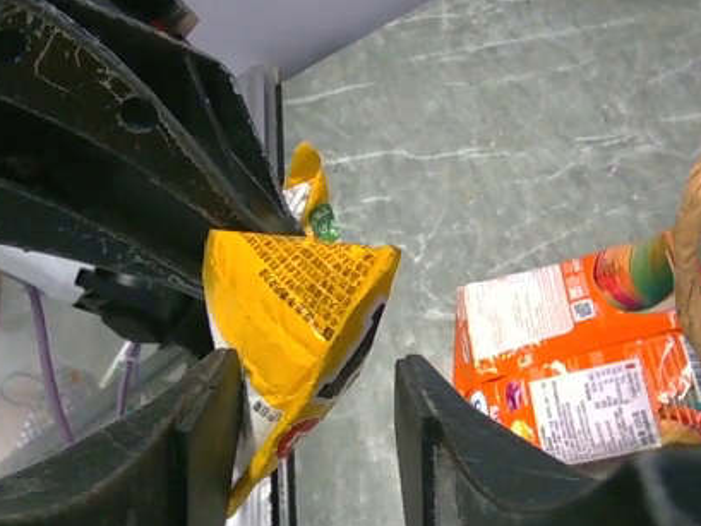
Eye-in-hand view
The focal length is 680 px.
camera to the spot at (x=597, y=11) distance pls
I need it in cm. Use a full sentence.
The spot at (x=597, y=11) has a depth from the camera of 51.2 cm.
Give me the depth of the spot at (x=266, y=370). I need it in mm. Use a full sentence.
The z-distance from the camera to the spot at (x=266, y=370) is 138 mm.
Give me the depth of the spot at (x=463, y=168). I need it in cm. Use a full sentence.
Measured from the camera, the spot at (x=463, y=168) is 51.7 cm away.
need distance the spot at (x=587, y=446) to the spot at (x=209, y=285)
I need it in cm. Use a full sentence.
The direct distance between the spot at (x=587, y=446) and the spot at (x=209, y=285) works out to 26.3 cm.
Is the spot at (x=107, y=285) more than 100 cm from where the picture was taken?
No.
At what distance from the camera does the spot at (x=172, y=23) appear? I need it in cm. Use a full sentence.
The estimated depth of the spot at (x=172, y=23) from the camera is 19.8 cm.
